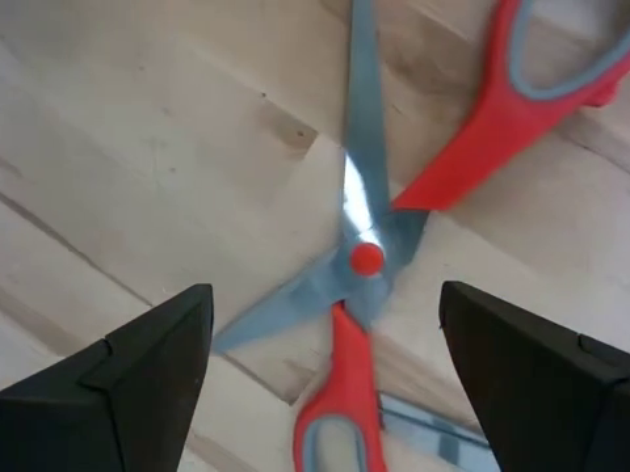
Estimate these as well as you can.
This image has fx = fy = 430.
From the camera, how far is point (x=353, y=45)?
I'd estimate 5.0 in.
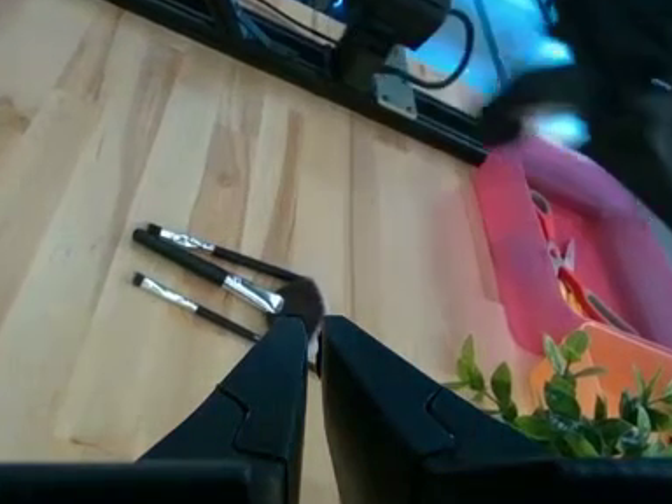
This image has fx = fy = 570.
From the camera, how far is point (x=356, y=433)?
I'd estimate 3.2 in.
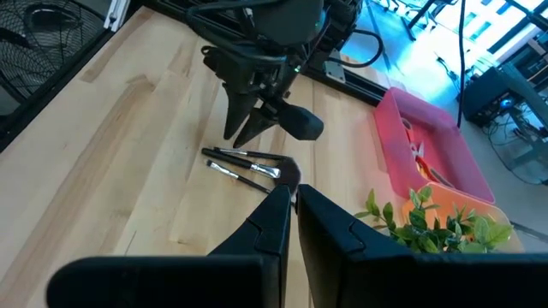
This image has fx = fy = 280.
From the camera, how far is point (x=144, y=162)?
I'd estimate 13.6 in.
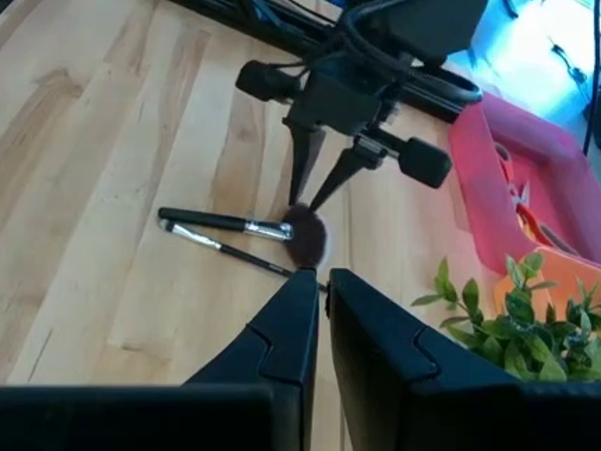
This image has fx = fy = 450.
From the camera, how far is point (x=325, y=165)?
I'd estimate 19.5 in.
